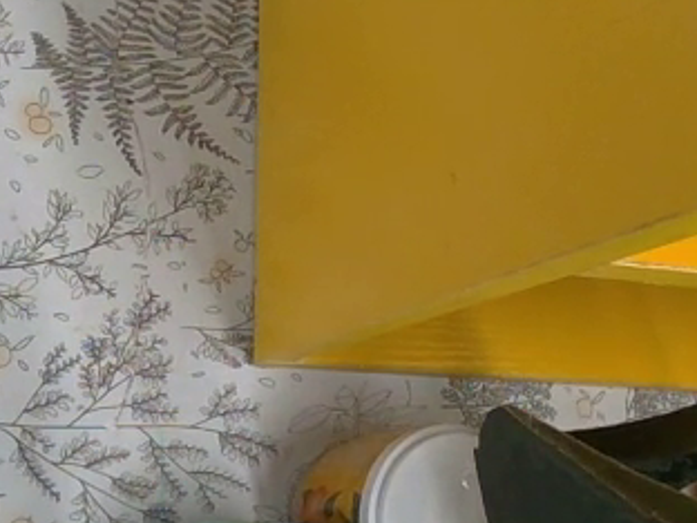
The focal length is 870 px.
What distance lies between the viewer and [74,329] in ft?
1.06

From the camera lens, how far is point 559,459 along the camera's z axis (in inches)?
4.67

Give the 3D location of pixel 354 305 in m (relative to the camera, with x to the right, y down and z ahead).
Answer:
(0.001, 0.014, 0.272)

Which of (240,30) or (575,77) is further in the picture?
(240,30)

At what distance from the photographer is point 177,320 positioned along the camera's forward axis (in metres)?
0.34

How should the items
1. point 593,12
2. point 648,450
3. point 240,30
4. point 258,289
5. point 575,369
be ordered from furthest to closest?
point 575,369 > point 240,30 > point 258,289 > point 648,450 > point 593,12

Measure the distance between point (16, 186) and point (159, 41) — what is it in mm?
90

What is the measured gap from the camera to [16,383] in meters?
0.31

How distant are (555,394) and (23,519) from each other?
243 millimetres

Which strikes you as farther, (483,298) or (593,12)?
(483,298)

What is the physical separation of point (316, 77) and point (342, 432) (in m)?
0.14

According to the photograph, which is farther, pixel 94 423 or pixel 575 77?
pixel 94 423

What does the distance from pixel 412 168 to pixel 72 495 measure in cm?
17.5

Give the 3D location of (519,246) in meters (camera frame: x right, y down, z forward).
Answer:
(0.037, -0.003, 0.198)

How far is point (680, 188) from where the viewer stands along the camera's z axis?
0.16 m

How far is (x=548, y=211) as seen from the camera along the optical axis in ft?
0.62

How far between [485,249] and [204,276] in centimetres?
16.8

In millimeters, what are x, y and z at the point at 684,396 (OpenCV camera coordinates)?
(162, 67, 444)

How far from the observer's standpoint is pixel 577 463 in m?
0.12

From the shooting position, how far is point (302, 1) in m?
0.34

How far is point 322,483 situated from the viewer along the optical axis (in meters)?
0.33

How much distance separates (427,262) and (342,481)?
115 millimetres

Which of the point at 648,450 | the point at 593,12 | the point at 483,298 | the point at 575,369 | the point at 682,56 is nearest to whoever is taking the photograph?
the point at 682,56
